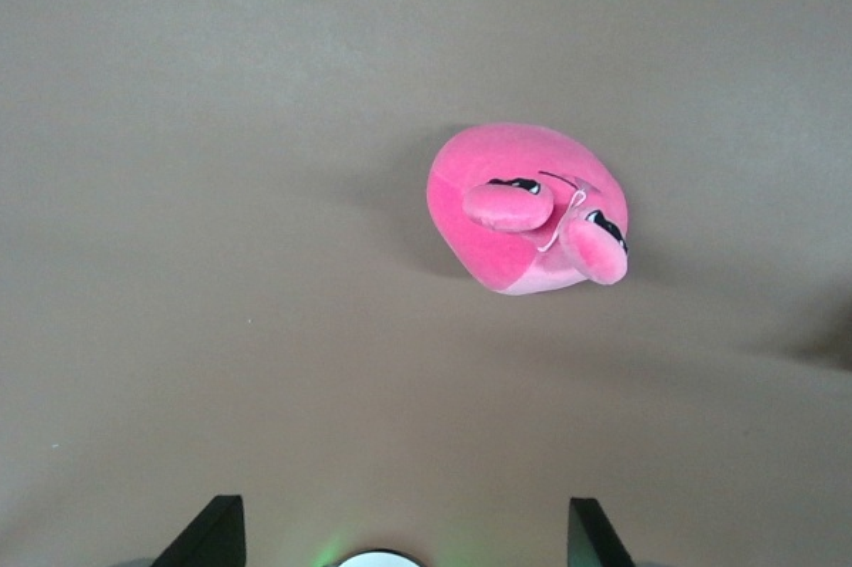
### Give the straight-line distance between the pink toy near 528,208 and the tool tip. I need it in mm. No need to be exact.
approximately 251 mm

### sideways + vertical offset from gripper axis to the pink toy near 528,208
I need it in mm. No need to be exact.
67 mm to the right, 121 mm up

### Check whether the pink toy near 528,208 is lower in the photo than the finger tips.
no

